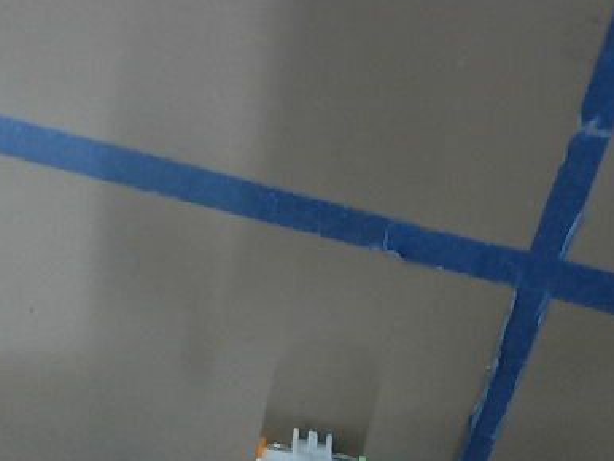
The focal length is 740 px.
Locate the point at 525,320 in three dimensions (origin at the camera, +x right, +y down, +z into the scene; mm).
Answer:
(60, 25, 200)

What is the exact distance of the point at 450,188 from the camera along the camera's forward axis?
7.55 inches

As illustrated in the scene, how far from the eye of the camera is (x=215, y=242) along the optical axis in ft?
0.644

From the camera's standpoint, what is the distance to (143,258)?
19.8 cm

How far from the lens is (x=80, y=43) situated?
185 millimetres

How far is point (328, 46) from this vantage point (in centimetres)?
18.4

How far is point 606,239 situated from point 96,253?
136 millimetres

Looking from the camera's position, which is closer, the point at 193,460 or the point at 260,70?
the point at 260,70

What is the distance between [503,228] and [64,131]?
11.7cm

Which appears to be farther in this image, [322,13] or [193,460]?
[193,460]

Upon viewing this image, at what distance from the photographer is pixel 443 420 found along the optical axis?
0.208m

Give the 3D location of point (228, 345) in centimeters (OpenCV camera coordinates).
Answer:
(-2.2, 3.2, 20.4)

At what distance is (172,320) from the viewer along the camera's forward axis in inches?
7.95

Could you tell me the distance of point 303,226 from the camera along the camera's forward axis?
0.195 meters

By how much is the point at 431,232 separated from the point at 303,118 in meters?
0.045

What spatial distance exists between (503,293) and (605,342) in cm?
3.2

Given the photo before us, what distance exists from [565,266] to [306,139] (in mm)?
77

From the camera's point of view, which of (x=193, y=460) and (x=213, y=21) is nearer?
(x=213, y=21)

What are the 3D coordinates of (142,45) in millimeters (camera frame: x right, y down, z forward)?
(-41, -46, 185)

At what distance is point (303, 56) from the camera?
18.5 cm

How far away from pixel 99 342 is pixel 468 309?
10.2cm
